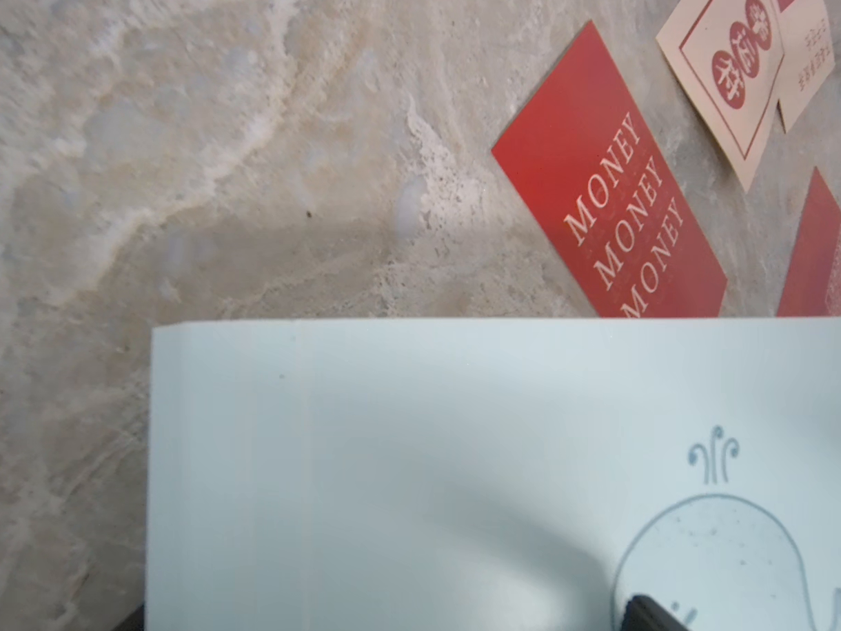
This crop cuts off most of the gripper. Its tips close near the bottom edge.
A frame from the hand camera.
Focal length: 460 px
[request] From the fingertips, how far forward (along the gripper axis) is the red MONEY card near x=579, y=155?
a: 59.5 centimeters
b: 125.9 centimeters
c: 13.3 centimeters
d: 28.2 centimeters
[reply] c
[request] Which way should I jog the tool to line it up with the red MONEY card near x=579, y=155, left or right?
a: left
b: right
[reply] b
